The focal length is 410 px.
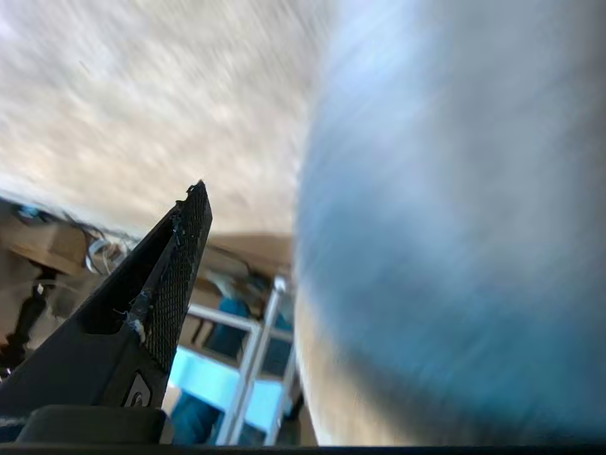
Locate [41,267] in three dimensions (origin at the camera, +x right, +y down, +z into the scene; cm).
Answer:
(-98.7, 15.3, 164.8)

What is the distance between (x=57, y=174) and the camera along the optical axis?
0.73 m

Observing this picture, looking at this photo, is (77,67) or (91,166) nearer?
(77,67)

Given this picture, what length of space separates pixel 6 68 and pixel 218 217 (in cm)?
34.7

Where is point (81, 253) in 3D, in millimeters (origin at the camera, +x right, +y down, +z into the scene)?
(-739, 88, 1450)

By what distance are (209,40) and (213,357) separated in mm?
1178

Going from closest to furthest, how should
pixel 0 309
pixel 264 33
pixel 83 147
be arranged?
pixel 264 33 → pixel 83 147 → pixel 0 309

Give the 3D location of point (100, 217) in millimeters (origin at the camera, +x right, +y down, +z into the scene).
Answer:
(-517, -25, 1108)

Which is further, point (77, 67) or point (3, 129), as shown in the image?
point (3, 129)

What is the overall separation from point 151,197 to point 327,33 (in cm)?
53.0

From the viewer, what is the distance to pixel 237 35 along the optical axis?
23.0 centimetres

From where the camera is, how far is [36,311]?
1.66 metres

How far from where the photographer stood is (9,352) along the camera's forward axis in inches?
62.35

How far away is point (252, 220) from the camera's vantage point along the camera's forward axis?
0.61m

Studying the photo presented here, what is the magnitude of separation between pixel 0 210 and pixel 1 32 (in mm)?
1236

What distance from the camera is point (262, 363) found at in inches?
44.59

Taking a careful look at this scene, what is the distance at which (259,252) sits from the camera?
87.5 cm

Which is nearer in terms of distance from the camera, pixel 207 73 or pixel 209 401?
pixel 207 73

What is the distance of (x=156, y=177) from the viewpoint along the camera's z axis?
0.55 meters

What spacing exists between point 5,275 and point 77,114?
1.42m

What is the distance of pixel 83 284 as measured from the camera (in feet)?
5.79

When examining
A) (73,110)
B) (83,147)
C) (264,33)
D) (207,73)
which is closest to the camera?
(264,33)

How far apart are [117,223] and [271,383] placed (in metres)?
0.61
